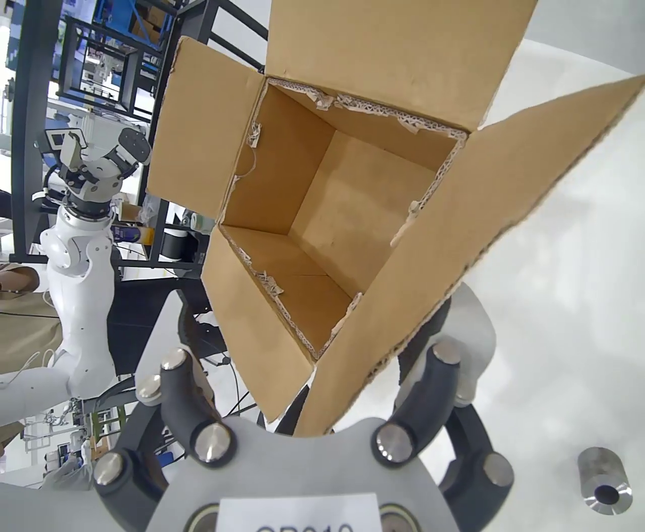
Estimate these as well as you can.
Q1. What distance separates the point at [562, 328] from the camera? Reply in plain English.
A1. The scene depth at the point at [562, 328] is 22.8 centimeters.

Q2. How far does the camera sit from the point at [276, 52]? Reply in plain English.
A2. From where the picture was taken, the point at [276, 52] is about 29.1 centimeters away.

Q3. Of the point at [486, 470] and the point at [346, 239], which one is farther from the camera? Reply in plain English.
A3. Between the point at [346, 239] and the point at [486, 470], the object deeper in the scene is the point at [346, 239].

